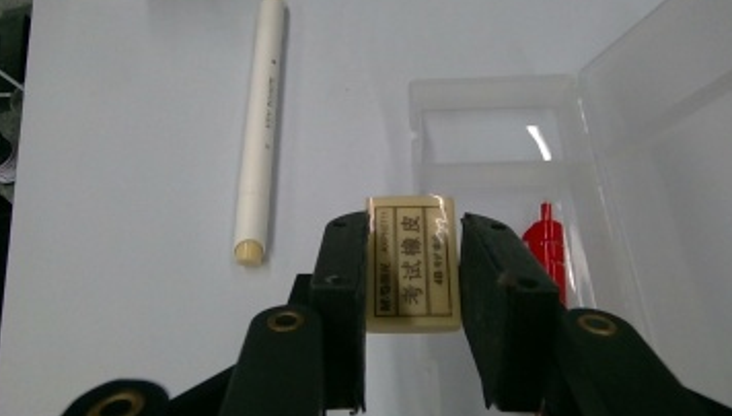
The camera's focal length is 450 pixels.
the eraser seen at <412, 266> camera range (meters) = 0.086
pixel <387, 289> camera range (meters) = 0.086
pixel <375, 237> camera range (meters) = 0.089
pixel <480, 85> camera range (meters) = 0.215
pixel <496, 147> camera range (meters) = 0.200
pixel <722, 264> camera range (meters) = 0.145
